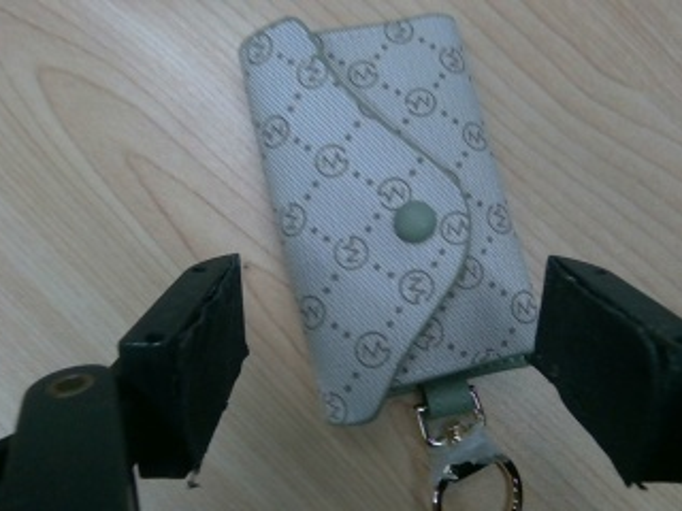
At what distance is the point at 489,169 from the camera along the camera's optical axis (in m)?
0.124

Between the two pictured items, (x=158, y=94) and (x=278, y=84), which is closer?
(x=278, y=84)

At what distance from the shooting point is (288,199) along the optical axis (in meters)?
0.120

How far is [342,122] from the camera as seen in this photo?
0.117 metres

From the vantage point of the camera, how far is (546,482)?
13.2cm

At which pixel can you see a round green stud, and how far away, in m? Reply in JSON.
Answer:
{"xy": [414, 222], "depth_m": 0.113}

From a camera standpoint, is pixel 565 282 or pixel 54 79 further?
pixel 54 79

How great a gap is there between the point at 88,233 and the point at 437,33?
0.382 feet

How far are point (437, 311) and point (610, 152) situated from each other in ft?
0.281

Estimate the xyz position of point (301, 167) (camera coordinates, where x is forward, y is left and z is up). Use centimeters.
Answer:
(11.9, 1.0, 2.3)

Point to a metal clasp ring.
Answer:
[469,469]

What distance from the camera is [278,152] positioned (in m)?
0.121

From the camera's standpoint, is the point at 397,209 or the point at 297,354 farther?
the point at 297,354

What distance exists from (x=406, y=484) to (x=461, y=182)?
8.6 centimetres

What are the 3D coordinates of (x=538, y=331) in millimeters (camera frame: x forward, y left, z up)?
(106, -46, -18)

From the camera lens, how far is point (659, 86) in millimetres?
152

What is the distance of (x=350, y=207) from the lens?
11.6 centimetres

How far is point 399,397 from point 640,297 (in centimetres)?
7.5

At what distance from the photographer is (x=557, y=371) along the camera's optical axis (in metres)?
0.089
